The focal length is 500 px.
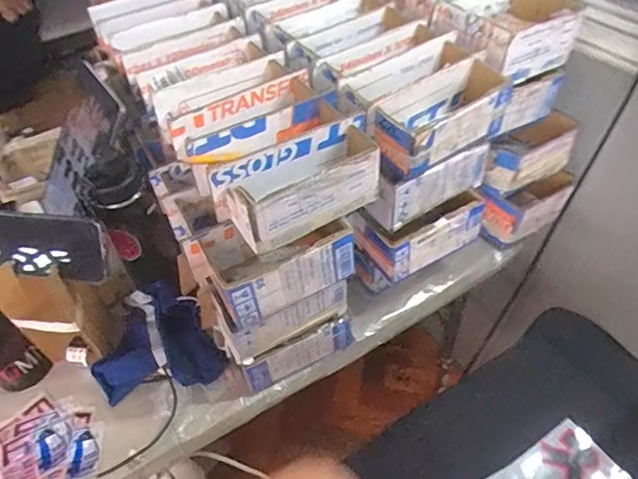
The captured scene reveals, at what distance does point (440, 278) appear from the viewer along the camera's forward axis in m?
0.779

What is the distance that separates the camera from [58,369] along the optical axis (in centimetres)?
71.0

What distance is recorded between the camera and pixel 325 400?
60.70 inches

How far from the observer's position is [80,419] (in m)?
0.663

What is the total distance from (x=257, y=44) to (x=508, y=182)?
41.9cm

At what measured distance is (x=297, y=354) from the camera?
652mm

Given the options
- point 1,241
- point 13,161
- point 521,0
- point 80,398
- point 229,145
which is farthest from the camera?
point 13,161

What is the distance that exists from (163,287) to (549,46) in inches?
24.88

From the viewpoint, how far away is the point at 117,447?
0.633 m

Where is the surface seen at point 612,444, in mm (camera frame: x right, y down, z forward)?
(278, 194, 470)

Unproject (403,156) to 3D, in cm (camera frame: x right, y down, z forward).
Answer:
(9.7, -9.5, 57.0)

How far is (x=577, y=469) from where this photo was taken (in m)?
0.455

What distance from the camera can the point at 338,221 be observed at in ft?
1.809

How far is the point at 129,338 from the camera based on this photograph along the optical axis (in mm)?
715

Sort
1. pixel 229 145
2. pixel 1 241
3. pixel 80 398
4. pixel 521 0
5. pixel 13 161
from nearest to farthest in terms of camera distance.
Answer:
pixel 229 145 → pixel 1 241 → pixel 80 398 → pixel 521 0 → pixel 13 161

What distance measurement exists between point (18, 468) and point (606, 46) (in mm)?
961

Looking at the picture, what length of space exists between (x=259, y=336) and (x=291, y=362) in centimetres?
9.6

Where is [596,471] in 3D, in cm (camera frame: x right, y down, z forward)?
(25.4, 21.2, 45.4)

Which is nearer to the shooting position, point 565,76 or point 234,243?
point 234,243

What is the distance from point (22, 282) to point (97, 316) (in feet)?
0.659

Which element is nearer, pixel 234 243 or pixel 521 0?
pixel 234 243

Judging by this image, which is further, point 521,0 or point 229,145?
point 521,0

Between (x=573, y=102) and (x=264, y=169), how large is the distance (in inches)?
20.90
